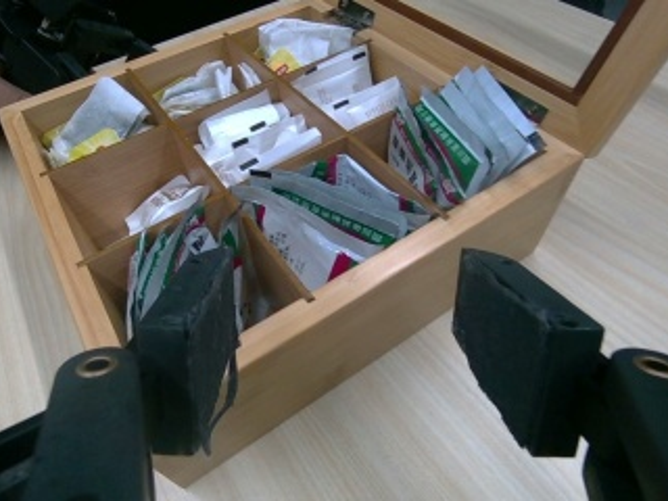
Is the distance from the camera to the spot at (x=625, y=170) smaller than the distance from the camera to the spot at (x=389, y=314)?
no
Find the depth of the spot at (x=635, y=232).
approximately 11 inches
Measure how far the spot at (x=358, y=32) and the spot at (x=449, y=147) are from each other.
approximately 5 inches
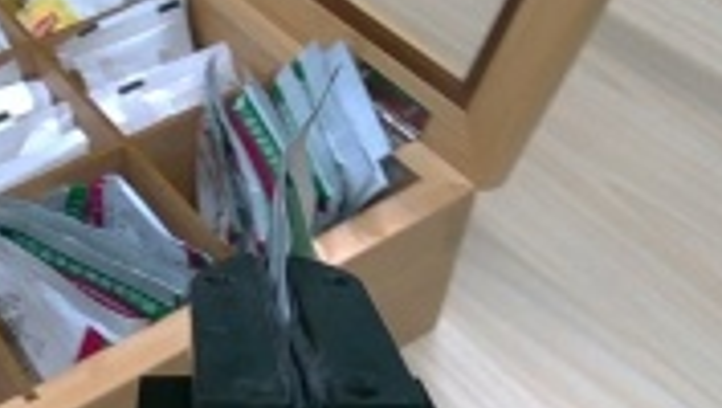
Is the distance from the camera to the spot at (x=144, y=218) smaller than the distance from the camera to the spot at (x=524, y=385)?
yes
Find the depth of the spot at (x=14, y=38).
approximately 13 inches
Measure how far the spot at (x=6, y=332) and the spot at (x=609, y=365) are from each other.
approximately 8 inches
